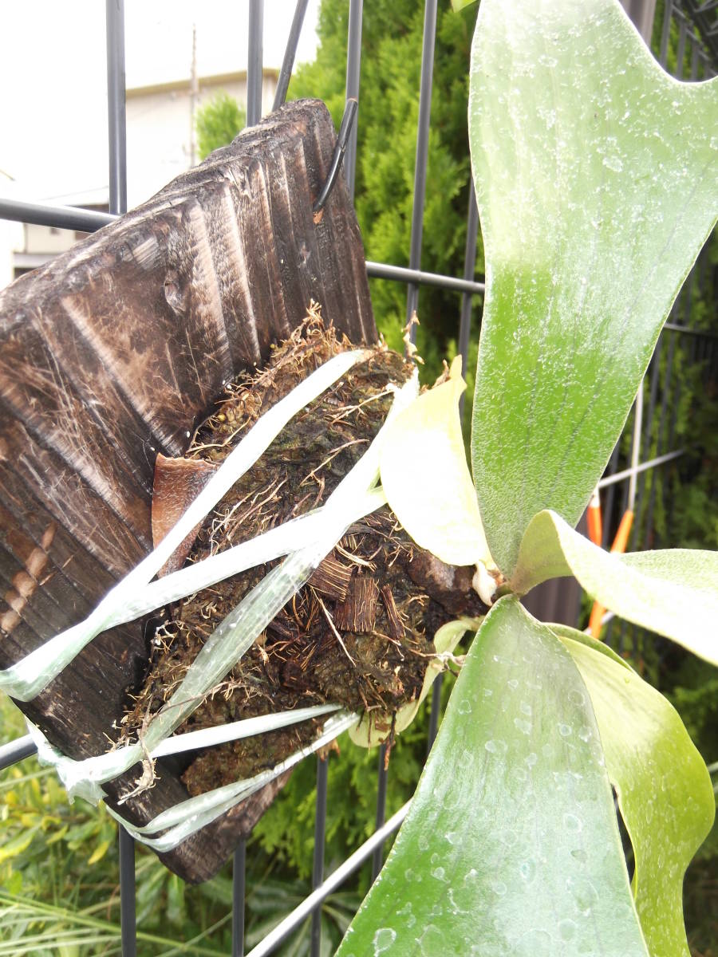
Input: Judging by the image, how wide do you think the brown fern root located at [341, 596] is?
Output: 4.3 in
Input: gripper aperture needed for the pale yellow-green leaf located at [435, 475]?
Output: Looks like 1.0 in.
